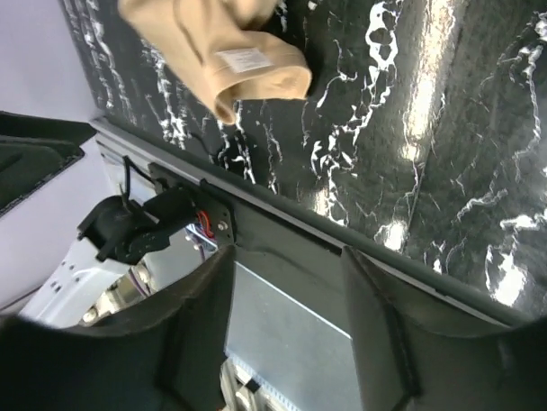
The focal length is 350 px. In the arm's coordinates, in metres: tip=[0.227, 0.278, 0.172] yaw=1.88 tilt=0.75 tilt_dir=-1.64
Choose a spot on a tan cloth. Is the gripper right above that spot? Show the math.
Tan cloth: pixel (227, 62)
Going straight down, the gripper lands at: (440, 131)
Offset right in the picture ≈ -0.140 m
Offset up in the picture ≈ 0.038 m
Picture right, in the arm's axes = (cos(yaw), sin(yaw)) = (cos(1.88), sin(1.88)) = (-0.304, 0.953)
Picture up, in the arm's axes = (-sin(yaw), cos(yaw)) = (-0.953, -0.304)
Move = offset right × picture right + offset up × picture up = -0.140 × (-0.304, 0.953) + 0.038 × (-0.953, -0.304) = (0.006, -0.145) m
Target = tip + move = (0.227, 0.278) + (0.006, -0.145) = (0.233, 0.133) m
Distance to move = √(0.006² + (-0.145)²) = 0.145 m
Lined up (within 0.02 m)? 0.145 ≥ 0.02, so no
